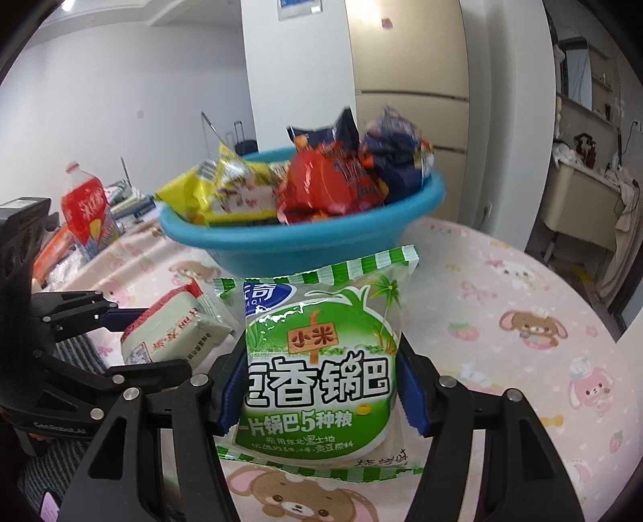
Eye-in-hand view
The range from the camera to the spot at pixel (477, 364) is 16.5 centimeters.
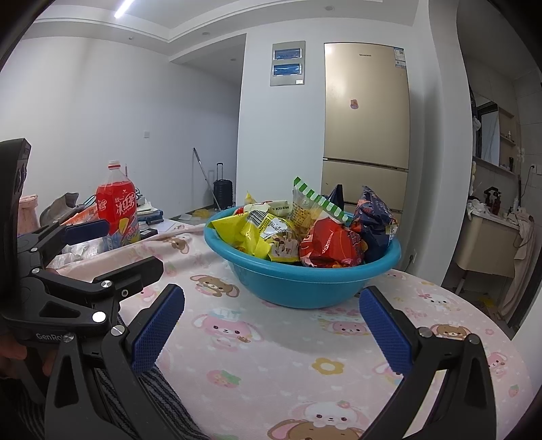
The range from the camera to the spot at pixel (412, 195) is 141.5 centimeters.
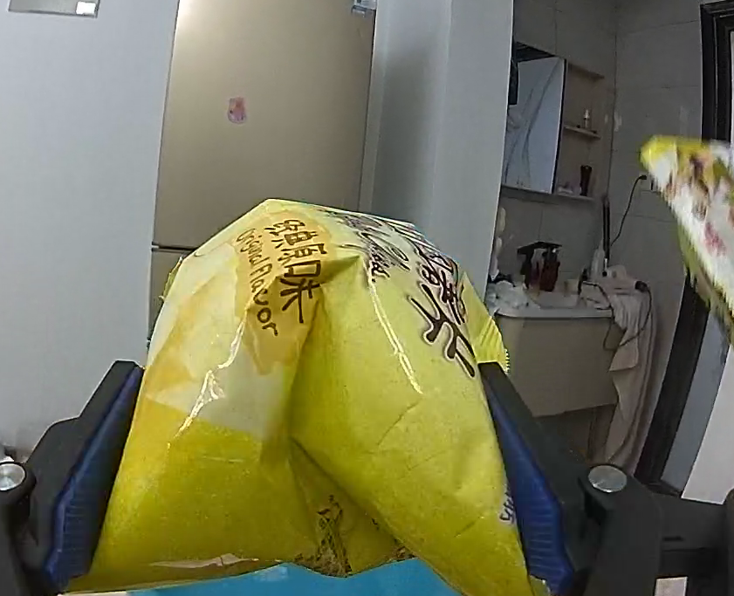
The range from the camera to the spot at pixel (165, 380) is 8.9 centimeters.
